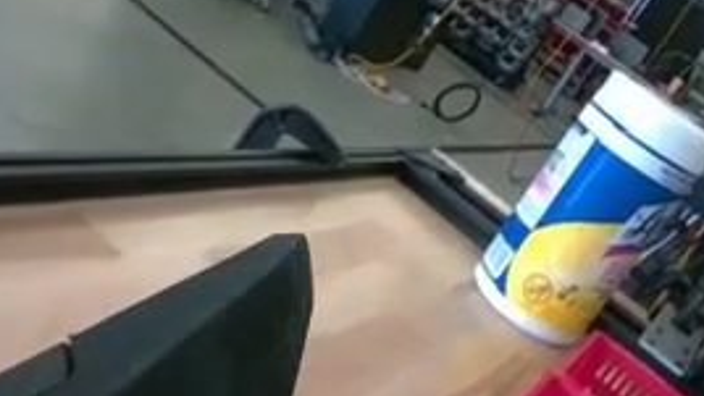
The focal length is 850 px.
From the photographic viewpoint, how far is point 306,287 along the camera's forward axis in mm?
111

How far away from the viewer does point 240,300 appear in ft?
0.299

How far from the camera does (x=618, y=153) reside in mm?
537

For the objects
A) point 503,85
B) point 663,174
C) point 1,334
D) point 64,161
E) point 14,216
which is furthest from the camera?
point 503,85

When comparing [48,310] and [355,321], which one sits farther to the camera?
[355,321]

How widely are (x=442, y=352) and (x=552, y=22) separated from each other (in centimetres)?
409.3

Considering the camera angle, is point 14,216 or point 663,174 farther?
point 663,174

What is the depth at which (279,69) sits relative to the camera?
2.996m

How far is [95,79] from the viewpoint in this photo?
2.309m

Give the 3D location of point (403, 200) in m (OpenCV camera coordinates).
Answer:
(0.038, 0.001, 0.598)

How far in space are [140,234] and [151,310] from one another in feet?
1.132

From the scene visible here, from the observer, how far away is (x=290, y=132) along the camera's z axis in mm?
609

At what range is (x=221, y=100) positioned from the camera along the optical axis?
2.571 metres

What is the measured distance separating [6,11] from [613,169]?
7.182ft

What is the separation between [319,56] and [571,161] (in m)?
2.884

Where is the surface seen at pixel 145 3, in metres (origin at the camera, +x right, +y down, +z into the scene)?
(-0.650, -0.636, 2.902)

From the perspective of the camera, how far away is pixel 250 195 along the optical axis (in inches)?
19.86

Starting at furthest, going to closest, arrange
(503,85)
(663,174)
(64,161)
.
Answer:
1. (503,85)
2. (663,174)
3. (64,161)

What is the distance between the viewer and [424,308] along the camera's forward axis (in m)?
0.490

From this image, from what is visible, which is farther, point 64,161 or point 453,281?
point 453,281

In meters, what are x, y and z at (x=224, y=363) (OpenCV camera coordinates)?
(-0.012, 0.016, 0.089)

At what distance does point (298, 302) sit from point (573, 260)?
0.474 meters

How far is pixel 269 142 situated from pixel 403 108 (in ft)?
8.960
